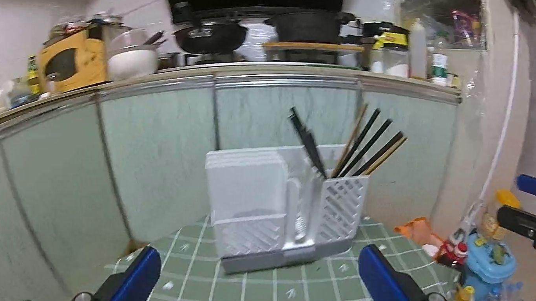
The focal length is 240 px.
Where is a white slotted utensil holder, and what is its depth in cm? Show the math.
Location: (308, 220)
Edge pixels: (211, 213), (365, 196)
Apparent span = sqrt((365 - 211)^2 + (213 - 196)^2) = 155 px
Real span: about 24.0 cm
Distance = focal length * real span / apparent span = 240 * 24.0 / 155 = 37.2 cm
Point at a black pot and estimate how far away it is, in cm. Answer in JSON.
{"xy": [300, 26], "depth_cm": 78.6}
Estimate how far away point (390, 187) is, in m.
0.793
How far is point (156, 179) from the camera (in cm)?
83.9
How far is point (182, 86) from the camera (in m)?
0.691
